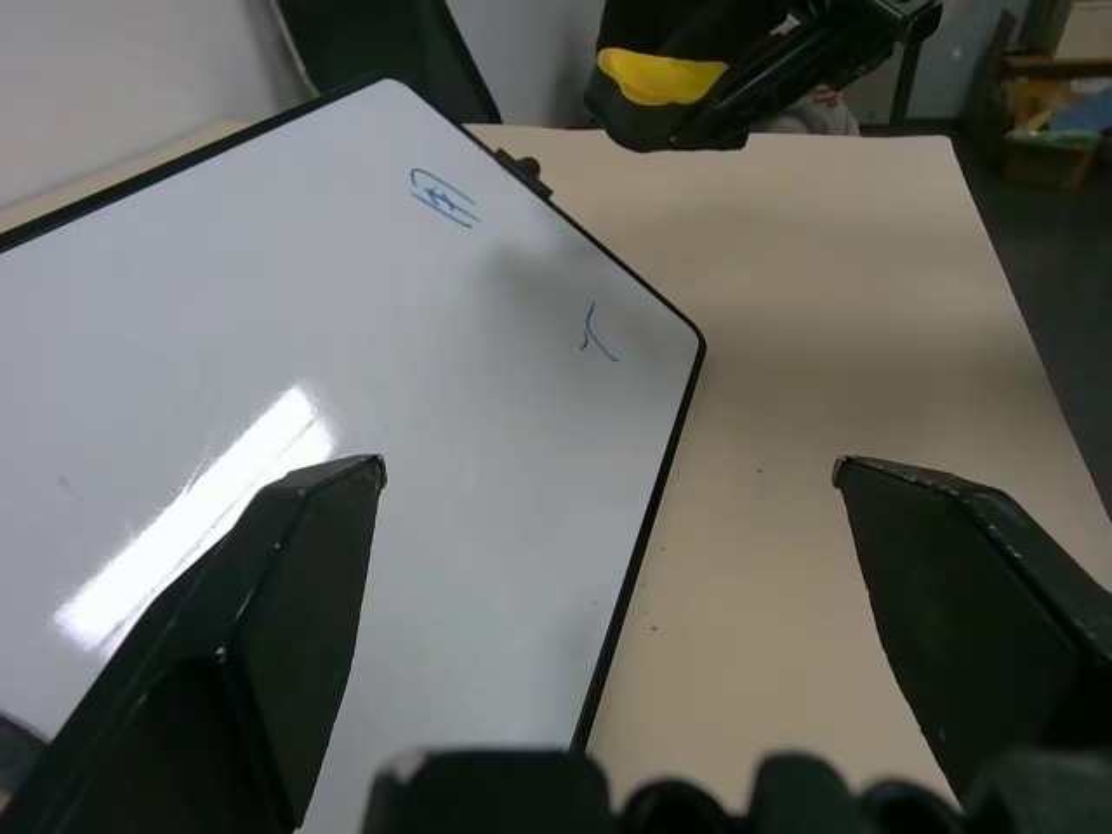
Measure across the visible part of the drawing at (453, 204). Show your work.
Actual span ≈ 3.3 cm
Edges: (410, 178), (480, 220)
Apparent span = sqrt((480 - 410)^2 + (220 - 178)^2) = 82 px
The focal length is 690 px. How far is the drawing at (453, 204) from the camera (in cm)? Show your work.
Distance from the camera = focal length * actual span / apparent span = 690 * 3.3 / 82 = 27.8 cm
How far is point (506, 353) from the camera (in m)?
0.261
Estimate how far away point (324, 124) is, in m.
0.263
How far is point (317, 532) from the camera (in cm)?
7.3
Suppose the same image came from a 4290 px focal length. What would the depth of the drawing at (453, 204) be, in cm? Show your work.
Distance from the camera = focal length * actual span / apparent span = 4290 * 3.3 / 82 = 172.6 cm
